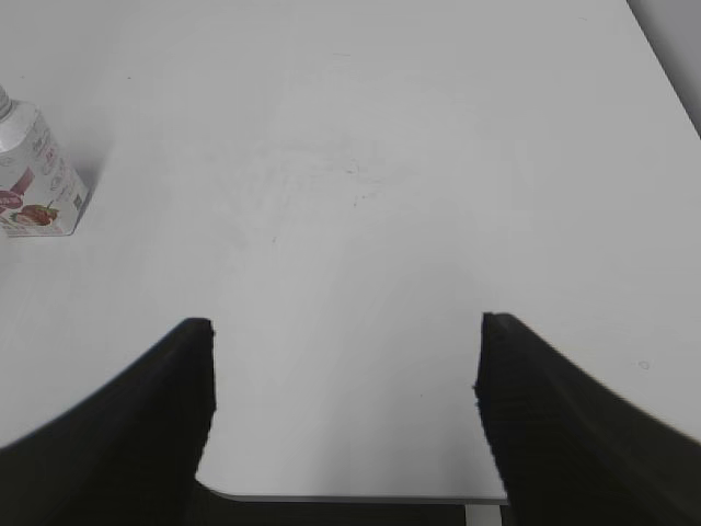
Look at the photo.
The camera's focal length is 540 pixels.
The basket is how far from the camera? basket not found
I'm wondering how far the spot at 365,277 is from the bottle near 35,182. approximately 25.6 centimeters
Tell me the distance from the viewpoint to the spot at 278,301. approximately 40.0 centimeters
the depth at the spot at 650,330? approximately 37.7 centimeters
